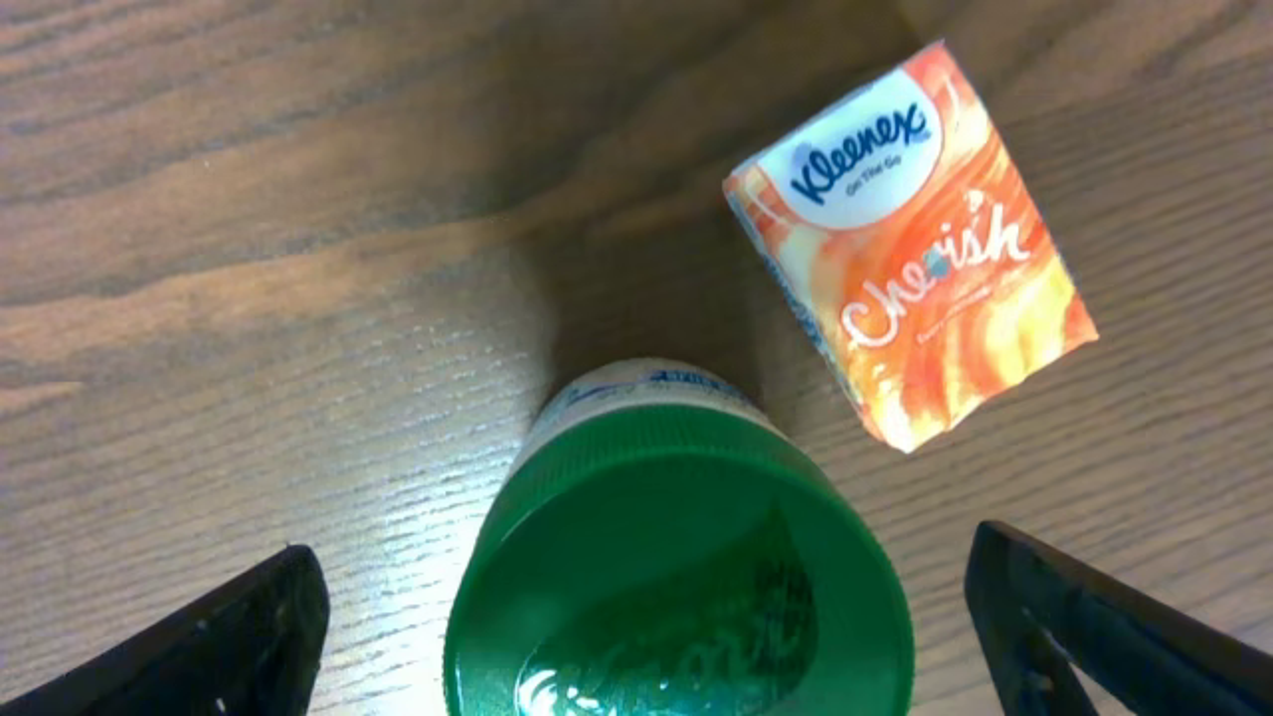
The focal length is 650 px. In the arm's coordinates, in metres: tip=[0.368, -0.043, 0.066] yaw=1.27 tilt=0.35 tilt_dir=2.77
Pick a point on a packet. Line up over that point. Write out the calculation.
Packet: pixel (882, 205)
Spot straight below the gripper: (629, 591)
Gap right in the image ~ 0.053 m
Gap up in the image ~ 0.063 m
Image right, in the arm's axes = (cos(yaw), sin(yaw)) = (cos(1.27), sin(1.27)) = (0.296, 0.955)
Image up, in the arm's axes = (-sin(yaw), cos(yaw)) = (-0.955, 0.296)
Move = gap right * image right + gap up * image up = 0.053 * (0.296, 0.955) + 0.063 * (-0.955, 0.296) = (-0.044, 0.069) m
Goal = tip + move = (0.368, -0.043) + (-0.044, 0.069) = (0.324, 0.026) m
Length of the move = sqrt((-0.044)**2 + 0.069**2) = 0.082 m
Lined up to begin with (within 0.02 m)? 0.082 >= 0.02, so no
